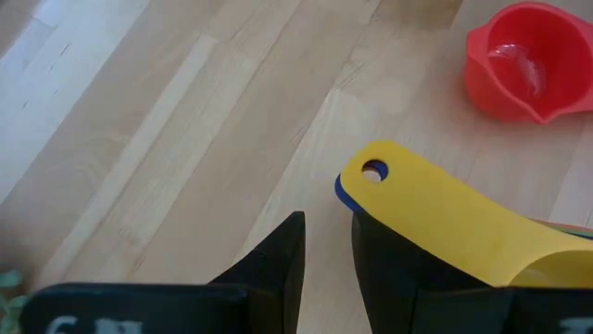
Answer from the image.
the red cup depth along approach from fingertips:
8 cm
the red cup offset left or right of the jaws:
right: 12 cm
